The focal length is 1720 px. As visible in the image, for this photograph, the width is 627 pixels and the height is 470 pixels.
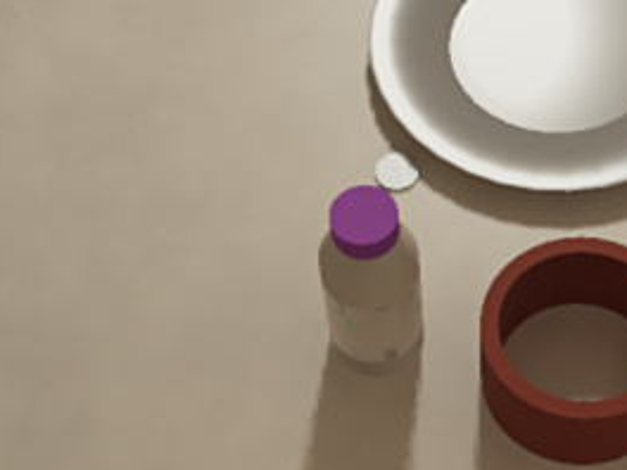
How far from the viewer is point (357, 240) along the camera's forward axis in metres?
0.72

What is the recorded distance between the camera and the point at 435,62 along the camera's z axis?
2.936 ft

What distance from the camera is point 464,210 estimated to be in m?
0.85

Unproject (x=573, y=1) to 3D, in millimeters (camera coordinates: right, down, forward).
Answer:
(139, -125, 913)

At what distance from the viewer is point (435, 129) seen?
2.841ft

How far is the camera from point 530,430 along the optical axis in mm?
762

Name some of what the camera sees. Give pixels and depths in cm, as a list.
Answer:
- bottle [371, 283]: 74.2 cm
- plate [559, 41]: 90.0 cm

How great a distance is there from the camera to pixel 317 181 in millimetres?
871

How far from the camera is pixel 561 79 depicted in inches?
34.90

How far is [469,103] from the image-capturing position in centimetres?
88.2

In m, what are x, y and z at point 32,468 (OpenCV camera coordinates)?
(-0.129, 0.108, 0.799)
